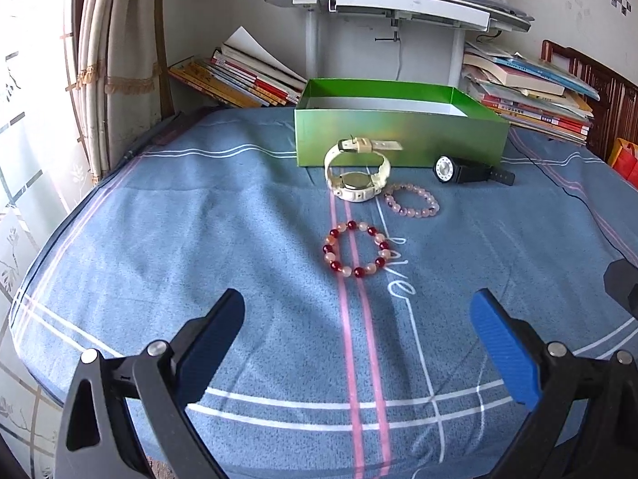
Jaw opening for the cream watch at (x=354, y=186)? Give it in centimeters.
6.2 centimeters.

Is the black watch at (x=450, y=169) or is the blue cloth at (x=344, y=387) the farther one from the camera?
The black watch.

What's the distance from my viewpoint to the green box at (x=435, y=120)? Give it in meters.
0.304 meters.

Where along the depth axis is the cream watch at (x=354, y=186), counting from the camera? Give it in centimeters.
27.4 centimeters.

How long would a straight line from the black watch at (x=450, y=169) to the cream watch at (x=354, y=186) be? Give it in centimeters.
11.5 centimeters.

